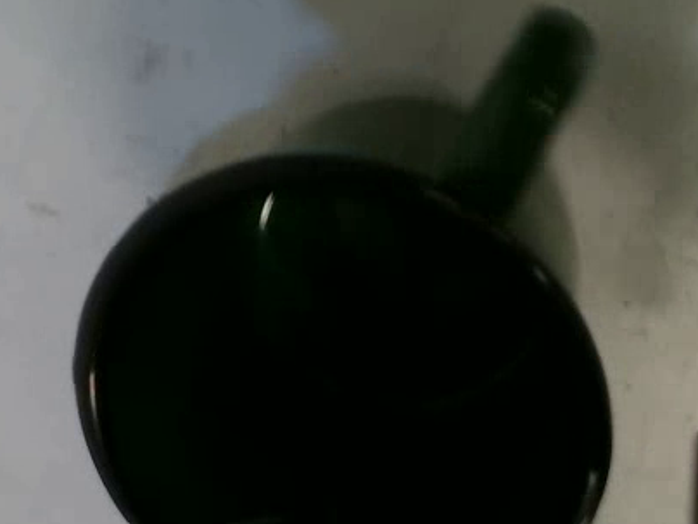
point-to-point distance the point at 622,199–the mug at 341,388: 74mm.
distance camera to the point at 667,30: 212mm.
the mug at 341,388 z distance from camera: 235mm.
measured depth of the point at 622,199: 226mm.
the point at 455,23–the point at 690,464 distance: 116mm.
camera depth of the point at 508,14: 218mm.
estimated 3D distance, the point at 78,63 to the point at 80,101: 9mm.
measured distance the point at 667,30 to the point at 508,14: 31mm.
